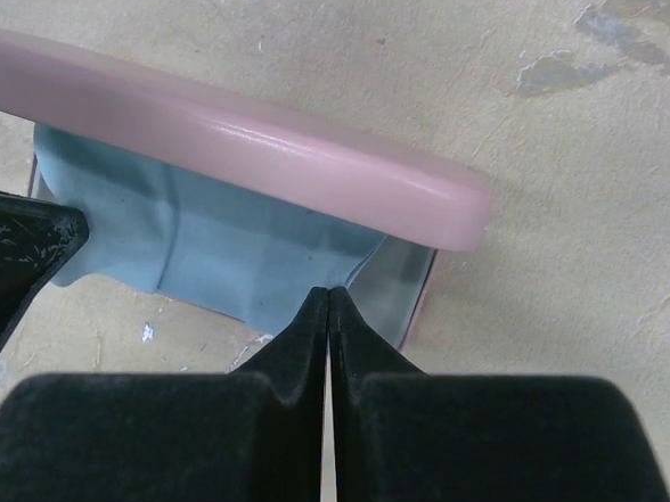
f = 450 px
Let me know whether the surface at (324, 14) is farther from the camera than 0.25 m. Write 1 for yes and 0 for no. 0
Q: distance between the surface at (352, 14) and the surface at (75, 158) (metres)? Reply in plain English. Measured point to point, the surface at (352, 14) and the surface at (75, 158) are 0.112 m apart.
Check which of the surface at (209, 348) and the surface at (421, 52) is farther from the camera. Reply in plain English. Of the surface at (209, 348) and the surface at (421, 52), the camera is farther from the surface at (209, 348).
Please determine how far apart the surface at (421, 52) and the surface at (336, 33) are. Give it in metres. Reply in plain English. The surface at (421, 52) and the surface at (336, 33) are 0.032 m apart.
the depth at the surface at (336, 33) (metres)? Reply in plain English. In this image, the depth of the surface at (336, 33) is roughly 0.167 m.
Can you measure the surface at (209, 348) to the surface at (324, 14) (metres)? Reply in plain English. As the crow flies, the surface at (209, 348) to the surface at (324, 14) is 0.145 m.
